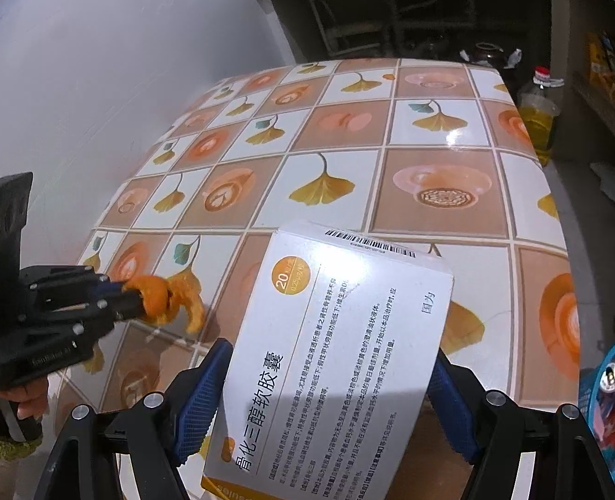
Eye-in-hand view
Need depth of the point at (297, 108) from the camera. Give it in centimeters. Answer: 33.2 centimeters
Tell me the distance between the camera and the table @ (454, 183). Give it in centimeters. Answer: 18.3 centimeters
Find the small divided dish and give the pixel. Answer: Can't see any small divided dish
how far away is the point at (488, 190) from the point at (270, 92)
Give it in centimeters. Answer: 36.5 centimeters
